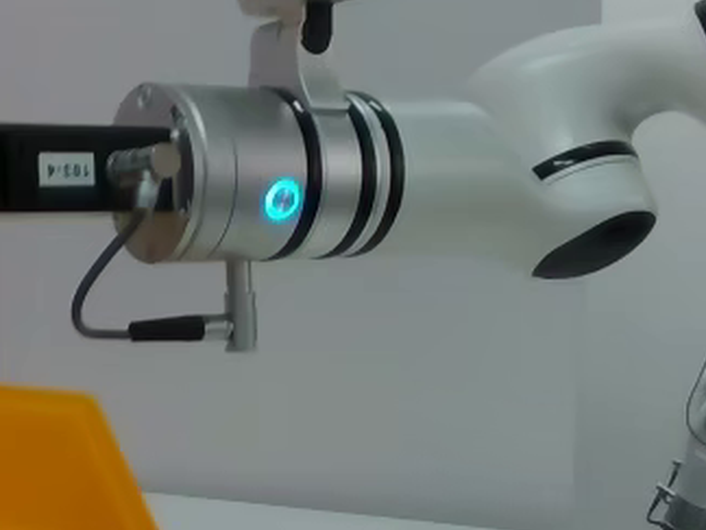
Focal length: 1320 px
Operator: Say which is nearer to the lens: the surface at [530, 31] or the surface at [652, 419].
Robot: the surface at [530, 31]
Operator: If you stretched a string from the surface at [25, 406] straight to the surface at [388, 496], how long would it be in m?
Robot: 0.365 m
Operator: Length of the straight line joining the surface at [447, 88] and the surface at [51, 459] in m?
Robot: Around 0.396 m, point to point.
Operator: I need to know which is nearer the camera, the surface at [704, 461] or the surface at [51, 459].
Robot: Pretty sure it's the surface at [51, 459].
